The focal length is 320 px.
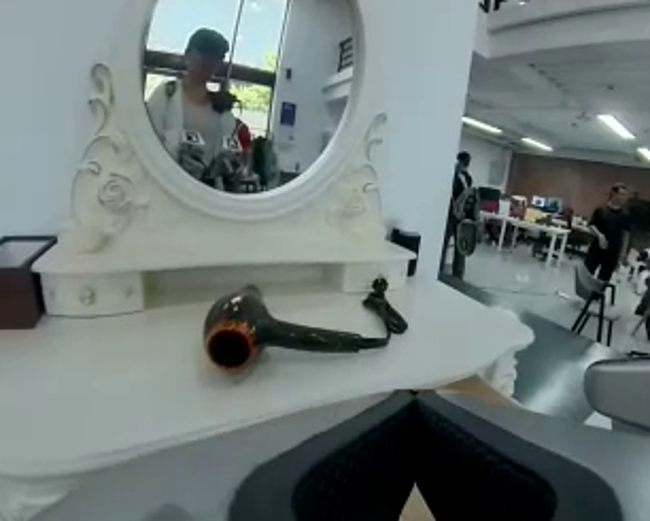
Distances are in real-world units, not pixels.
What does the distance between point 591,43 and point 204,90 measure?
275.2cm

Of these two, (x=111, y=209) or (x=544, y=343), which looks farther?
(x=544, y=343)

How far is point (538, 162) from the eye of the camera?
424.9 cm

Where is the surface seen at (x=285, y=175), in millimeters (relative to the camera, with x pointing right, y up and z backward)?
(-91, 188, -716)

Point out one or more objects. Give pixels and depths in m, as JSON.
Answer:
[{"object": "dryer", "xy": [238, 326], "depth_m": 0.379}]

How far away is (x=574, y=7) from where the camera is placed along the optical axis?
5.093 feet

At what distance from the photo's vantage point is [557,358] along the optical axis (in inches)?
68.16

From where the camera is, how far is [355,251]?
704 millimetres

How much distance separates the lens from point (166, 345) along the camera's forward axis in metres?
0.47

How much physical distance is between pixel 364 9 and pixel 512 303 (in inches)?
120.09

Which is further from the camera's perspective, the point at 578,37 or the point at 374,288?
the point at 578,37

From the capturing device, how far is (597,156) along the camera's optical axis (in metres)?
3.74

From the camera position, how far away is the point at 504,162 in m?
4.34

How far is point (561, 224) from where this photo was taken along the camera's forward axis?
13.248 ft

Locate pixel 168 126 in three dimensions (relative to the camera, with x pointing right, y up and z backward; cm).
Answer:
(-31.0, 24.9, -58.9)

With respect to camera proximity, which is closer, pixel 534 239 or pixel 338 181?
pixel 338 181

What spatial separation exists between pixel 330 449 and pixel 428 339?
503 mm

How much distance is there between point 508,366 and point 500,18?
10.806 feet
